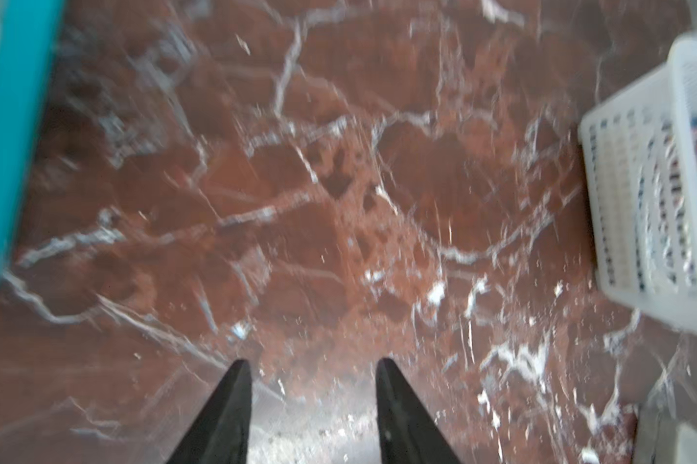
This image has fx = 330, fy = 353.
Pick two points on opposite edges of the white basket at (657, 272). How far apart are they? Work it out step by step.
Actual size ≈ 24.1 cm
Opposite edges: (682, 36), (682, 329)
Size in the image = 329 - 36 = 293 px
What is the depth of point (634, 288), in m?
0.324
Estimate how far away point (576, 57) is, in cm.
40.6
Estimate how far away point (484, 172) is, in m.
0.332
